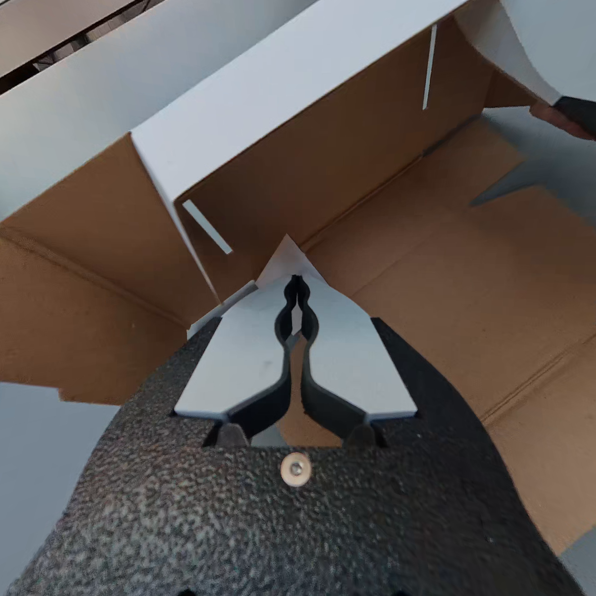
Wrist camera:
How far from the camera would you say the cardboard box near 451,306 is? [meters] Tell me briefly. 0.161 m, roughly.
How far does the grey table near 29,467 lie from the point of view of this shot? [meters] Tell me briefly. 0.171 m or so.
Work out which of the point at 268,192 and the point at 412,293 is closer to the camera. Tell me briefly. The point at 268,192 is closer.
i need the depth for the slotted back wall near 322,155
[meters] Tell me briefly. Looks like 0.127 m.
Is the point at 575,129 farther from the camera than the point at 413,168, or is it the other way around? Tell me briefly. Farther: the point at 413,168
Is the gap between the camera and the point at 256,264 smaller than 0.2 m? yes
Which one is more in the foreground, the point at 592,6 or the point at 574,349? Tell me briefly. Closer: the point at 592,6
Determine the distance from the point at 256,264 to the cardboard box near 451,306. [meters] Tell me briefly. ~0.129 m
